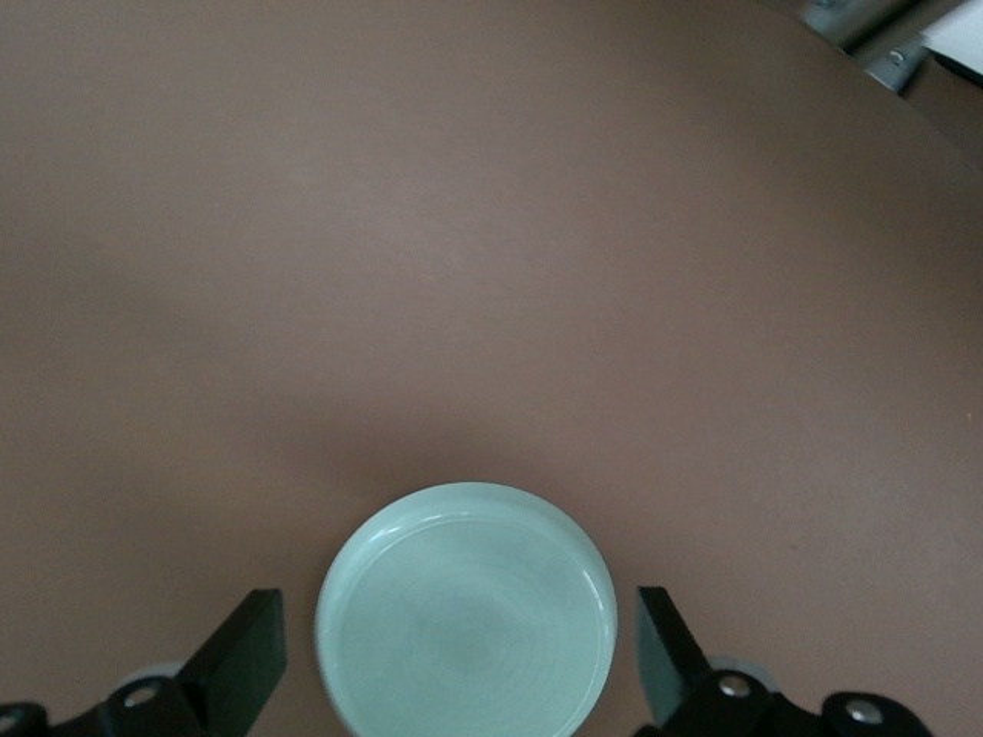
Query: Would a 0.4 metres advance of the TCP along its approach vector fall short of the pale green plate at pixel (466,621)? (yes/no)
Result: No
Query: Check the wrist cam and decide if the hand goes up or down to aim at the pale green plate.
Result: Down, as the camera sees it.
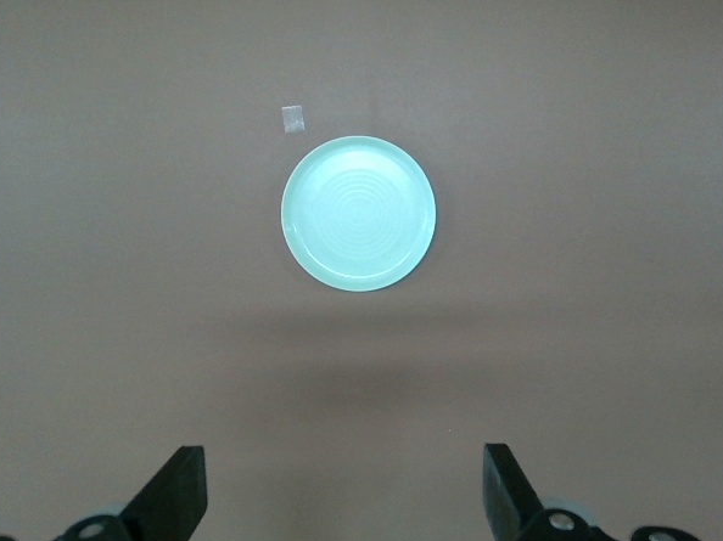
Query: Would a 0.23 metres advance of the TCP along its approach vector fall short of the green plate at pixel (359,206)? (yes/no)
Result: Yes
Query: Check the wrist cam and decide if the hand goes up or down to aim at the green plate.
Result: Up, as the camera sees it.
